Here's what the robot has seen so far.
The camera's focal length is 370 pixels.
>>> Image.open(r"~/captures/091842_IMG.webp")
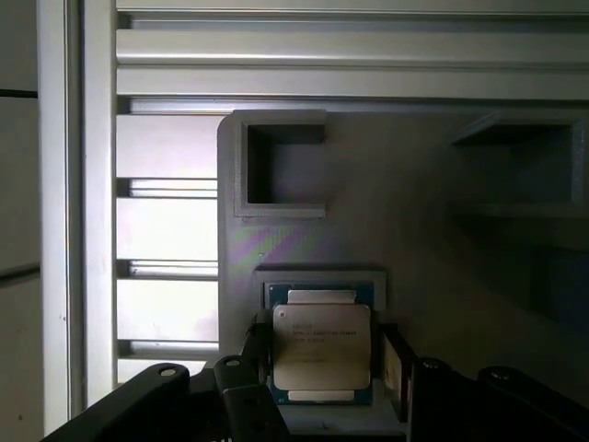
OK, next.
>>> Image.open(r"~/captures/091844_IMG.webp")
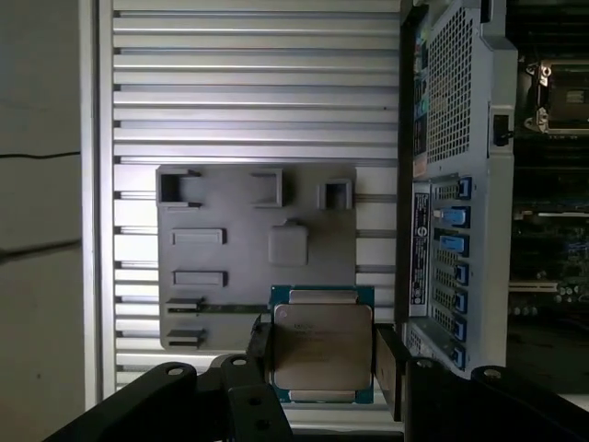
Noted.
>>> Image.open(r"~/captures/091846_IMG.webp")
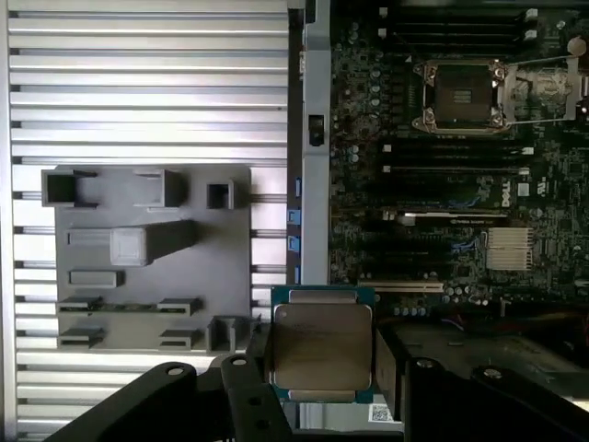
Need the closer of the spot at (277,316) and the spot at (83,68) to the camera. spot at (277,316)
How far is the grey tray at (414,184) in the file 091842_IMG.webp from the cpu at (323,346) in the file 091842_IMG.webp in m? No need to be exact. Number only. 0.08
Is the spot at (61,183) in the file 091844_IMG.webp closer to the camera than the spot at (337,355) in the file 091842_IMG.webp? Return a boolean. false
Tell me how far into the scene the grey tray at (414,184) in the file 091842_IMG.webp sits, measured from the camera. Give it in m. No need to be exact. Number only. 0.17
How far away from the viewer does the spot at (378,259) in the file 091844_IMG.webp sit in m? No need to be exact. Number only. 0.41
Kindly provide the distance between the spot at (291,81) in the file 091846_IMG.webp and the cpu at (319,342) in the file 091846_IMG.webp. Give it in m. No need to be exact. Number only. 0.30
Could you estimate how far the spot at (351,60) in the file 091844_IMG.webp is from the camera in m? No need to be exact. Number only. 0.39
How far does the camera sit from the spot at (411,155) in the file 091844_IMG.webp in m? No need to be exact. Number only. 0.38
